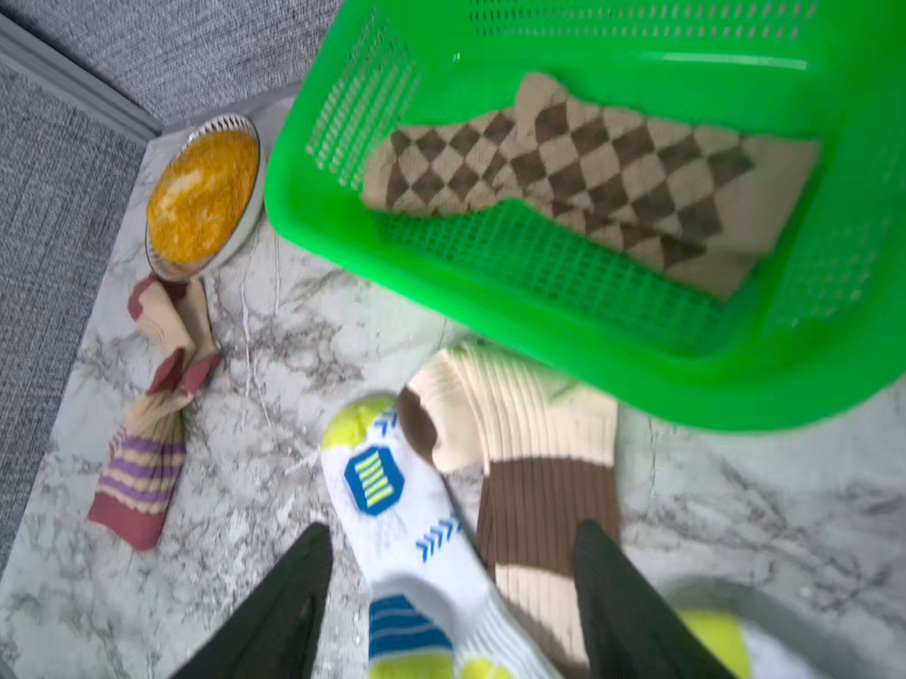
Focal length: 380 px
To line the tool tip up with the green basket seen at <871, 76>, do you move up or down in the image?
up
Which way must you shift to be aligned with the green basket: left or right?
right
How far is it from the fingertips to the sock seen at <505, 413>, in cm?
about 18.1 centimetres
depth of the green basket
[cm]
about 19.9 centimetres
